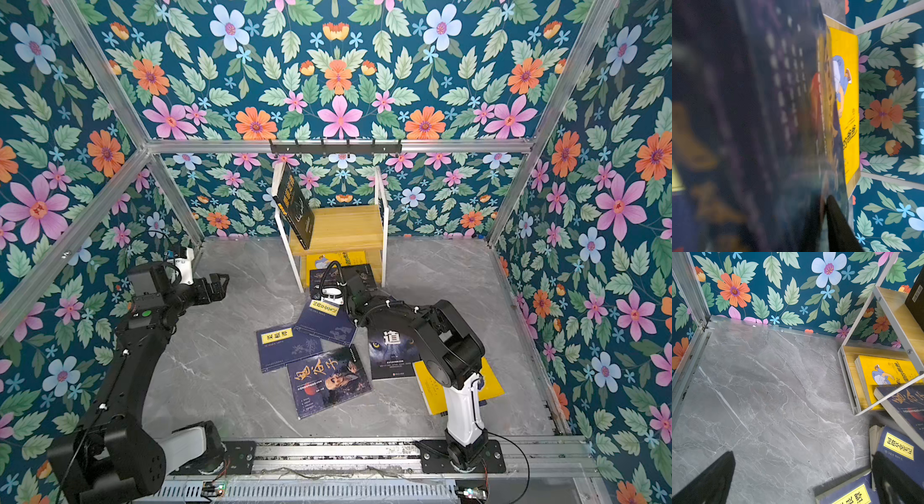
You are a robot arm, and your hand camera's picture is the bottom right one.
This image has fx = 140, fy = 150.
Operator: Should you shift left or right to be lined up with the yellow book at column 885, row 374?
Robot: right
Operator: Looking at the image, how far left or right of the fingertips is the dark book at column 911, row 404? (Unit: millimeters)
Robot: right 249
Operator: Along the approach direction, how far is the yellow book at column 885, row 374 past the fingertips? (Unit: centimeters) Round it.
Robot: 30
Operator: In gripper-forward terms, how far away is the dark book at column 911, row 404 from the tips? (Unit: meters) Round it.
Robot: 0.20
